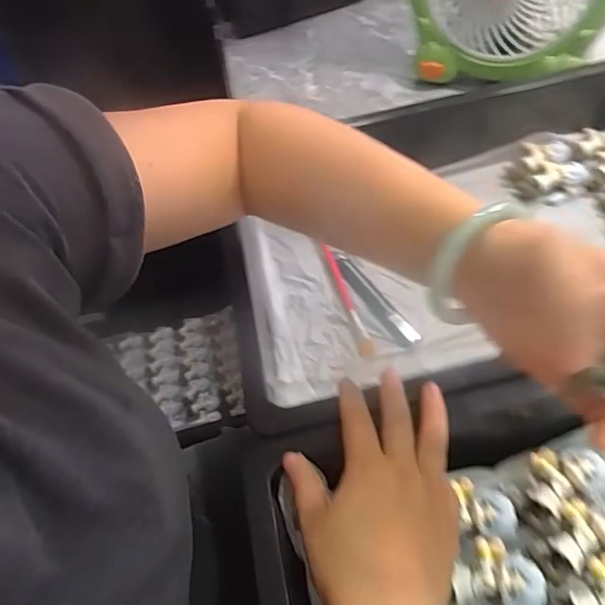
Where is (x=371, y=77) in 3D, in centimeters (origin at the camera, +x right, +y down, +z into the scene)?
(9.6, -31.5, 74.2)

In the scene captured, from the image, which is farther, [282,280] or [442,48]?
[442,48]

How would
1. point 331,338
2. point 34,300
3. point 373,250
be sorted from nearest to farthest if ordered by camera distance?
point 34,300 < point 373,250 < point 331,338

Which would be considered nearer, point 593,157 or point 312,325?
point 312,325

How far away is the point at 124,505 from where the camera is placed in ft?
0.85

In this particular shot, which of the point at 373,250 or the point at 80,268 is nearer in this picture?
the point at 80,268

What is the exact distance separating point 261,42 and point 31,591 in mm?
809

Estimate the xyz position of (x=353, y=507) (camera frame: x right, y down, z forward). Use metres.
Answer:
(0.025, 0.100, 0.260)

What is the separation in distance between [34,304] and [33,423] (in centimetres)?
5.3

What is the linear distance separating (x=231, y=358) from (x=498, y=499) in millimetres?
730

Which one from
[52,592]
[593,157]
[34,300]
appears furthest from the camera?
[593,157]

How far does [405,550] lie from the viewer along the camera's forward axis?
0.25 metres

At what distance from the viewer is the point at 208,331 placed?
109.7 cm

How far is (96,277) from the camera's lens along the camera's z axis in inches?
11.80

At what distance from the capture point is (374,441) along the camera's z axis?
29.2cm

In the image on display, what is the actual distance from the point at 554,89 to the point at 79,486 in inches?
23.96

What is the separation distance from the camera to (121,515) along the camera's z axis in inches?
10.04

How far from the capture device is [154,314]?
43.10 inches

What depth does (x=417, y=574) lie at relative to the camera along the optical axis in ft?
0.79

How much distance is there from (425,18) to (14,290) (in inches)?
23.53

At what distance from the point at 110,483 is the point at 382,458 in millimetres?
138

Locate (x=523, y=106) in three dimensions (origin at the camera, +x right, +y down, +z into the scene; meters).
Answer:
(0.256, -0.226, 0.613)

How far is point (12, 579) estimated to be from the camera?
0.668 ft
